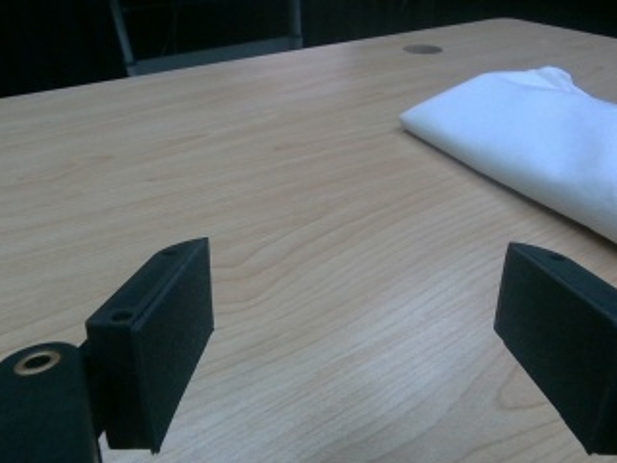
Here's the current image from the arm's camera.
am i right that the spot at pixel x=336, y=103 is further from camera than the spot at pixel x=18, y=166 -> yep
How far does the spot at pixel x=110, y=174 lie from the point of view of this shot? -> 28.7 cm
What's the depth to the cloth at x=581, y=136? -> 23.2 cm
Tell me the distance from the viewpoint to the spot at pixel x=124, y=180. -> 28.0 cm
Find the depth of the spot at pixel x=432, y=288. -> 19.0 cm
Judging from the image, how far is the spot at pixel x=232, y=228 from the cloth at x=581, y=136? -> 20.2 cm
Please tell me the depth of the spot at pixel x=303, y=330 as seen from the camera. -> 17.4 cm
